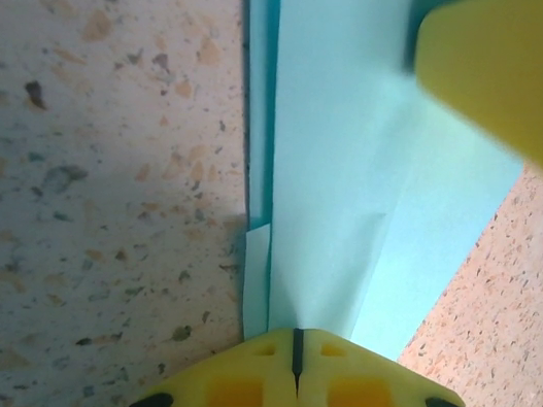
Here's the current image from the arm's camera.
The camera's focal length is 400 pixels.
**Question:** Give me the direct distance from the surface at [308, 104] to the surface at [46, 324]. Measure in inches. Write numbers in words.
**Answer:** Two inches

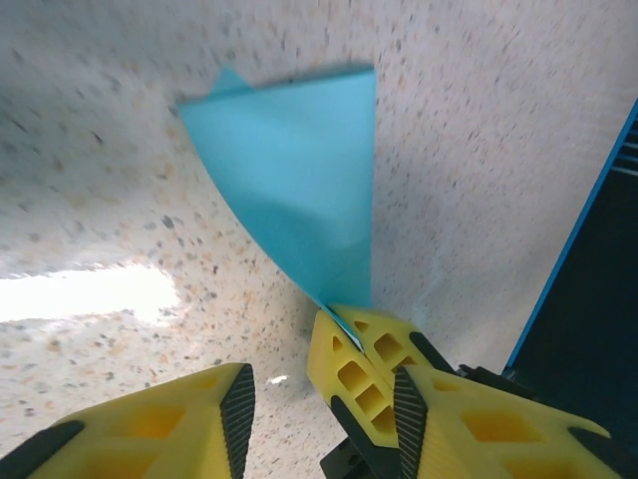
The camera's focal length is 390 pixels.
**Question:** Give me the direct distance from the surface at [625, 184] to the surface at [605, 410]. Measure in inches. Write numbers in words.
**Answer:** Thirteen inches

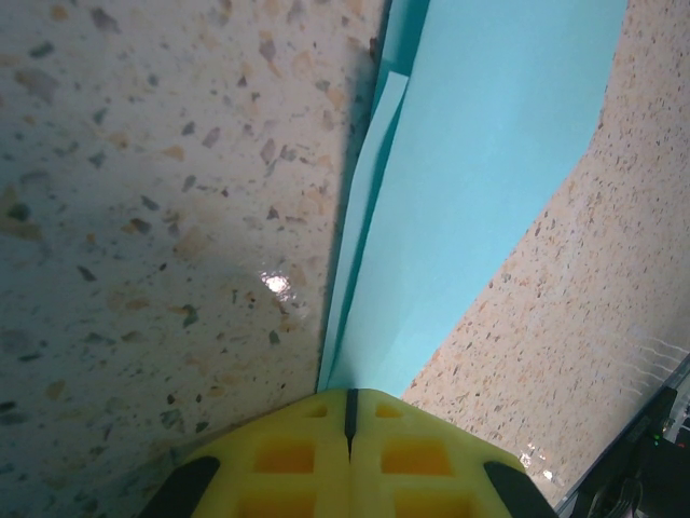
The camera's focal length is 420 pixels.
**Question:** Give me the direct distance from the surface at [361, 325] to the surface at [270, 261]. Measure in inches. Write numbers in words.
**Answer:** One inch

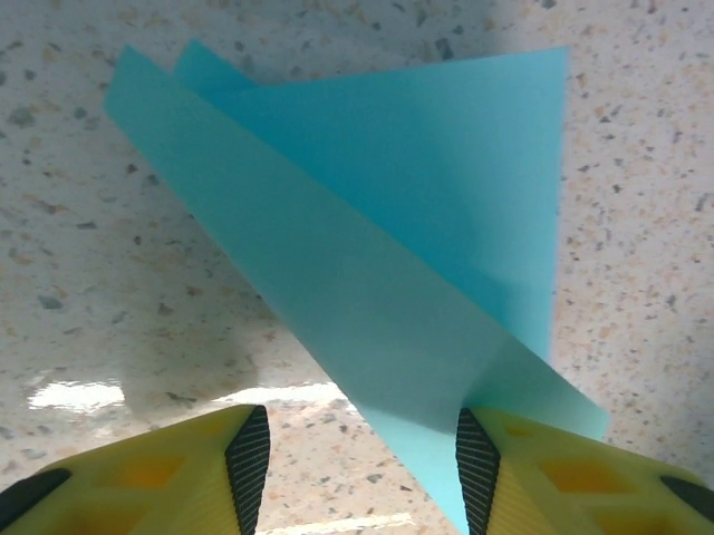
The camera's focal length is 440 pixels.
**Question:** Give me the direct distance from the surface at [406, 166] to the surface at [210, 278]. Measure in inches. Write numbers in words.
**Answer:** Two inches

